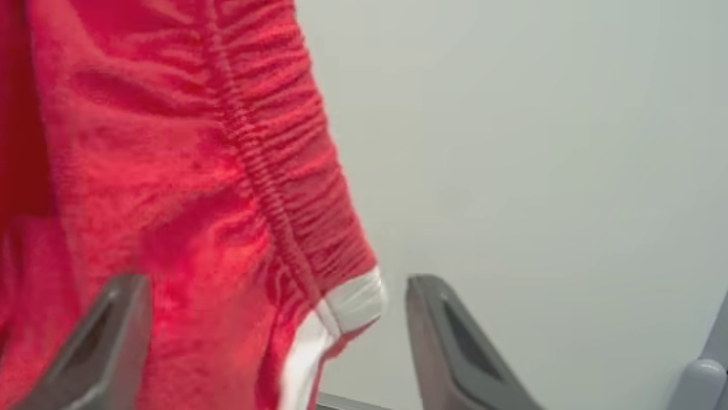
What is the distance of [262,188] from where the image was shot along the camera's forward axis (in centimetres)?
13.5

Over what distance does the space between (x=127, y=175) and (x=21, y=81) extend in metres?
0.04

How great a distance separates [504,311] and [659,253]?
159 millimetres

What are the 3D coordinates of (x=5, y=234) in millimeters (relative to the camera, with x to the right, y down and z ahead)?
(-80, 6, 134)

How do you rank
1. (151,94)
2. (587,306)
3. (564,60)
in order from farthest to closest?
(587,306) > (564,60) > (151,94)

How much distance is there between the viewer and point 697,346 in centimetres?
70.8

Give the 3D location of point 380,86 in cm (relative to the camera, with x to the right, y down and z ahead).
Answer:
(1.5, -11.8, 66.2)

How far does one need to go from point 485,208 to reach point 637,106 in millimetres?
163

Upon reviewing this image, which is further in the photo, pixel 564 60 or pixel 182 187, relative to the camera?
pixel 564 60

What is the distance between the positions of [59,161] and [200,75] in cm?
3.4

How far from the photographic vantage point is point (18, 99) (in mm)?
132

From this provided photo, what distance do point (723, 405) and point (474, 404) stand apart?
2.477 feet

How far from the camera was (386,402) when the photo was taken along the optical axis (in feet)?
2.59

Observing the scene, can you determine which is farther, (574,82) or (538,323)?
(538,323)

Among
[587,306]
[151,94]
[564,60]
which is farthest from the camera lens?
[587,306]

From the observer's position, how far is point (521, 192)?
680 mm

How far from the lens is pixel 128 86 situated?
0.419 ft

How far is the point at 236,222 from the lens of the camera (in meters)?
0.13

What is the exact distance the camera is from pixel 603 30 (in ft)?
2.03

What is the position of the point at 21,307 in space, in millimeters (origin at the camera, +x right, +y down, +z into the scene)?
(-76, 23, 132)

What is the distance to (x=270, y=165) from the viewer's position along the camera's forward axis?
5.32 inches
